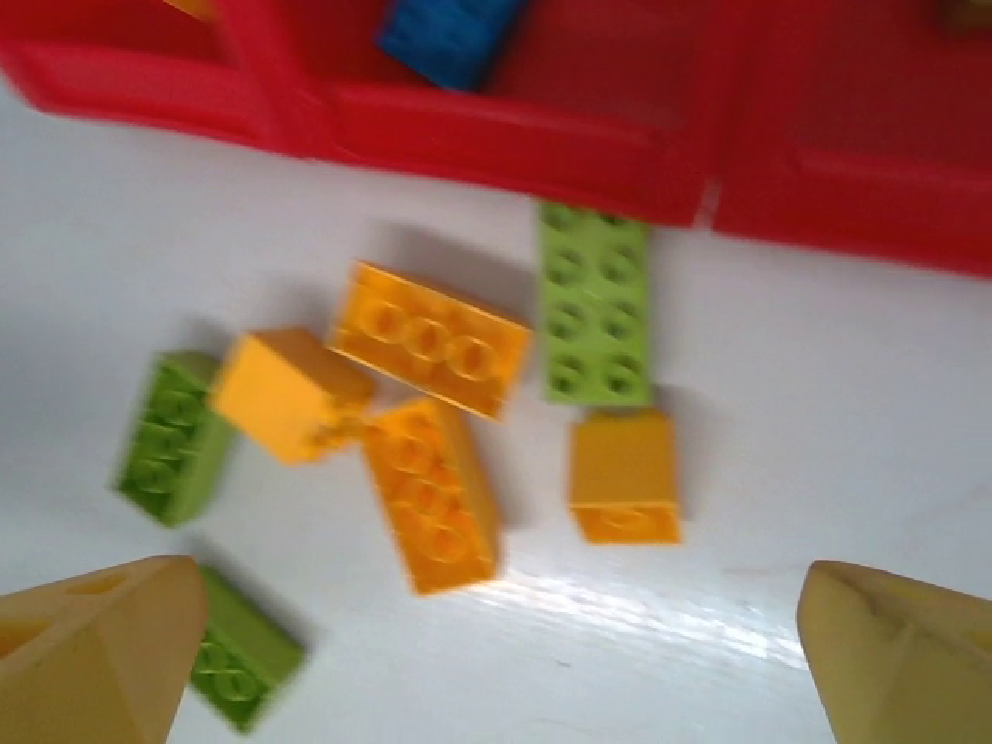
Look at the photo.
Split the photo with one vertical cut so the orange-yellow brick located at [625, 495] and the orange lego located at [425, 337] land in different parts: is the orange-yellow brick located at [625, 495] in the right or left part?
Right
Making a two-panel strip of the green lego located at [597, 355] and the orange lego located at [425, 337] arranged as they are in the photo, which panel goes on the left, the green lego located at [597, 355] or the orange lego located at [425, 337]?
The orange lego
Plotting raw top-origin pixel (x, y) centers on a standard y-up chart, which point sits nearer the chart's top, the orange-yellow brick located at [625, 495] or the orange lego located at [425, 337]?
The orange-yellow brick
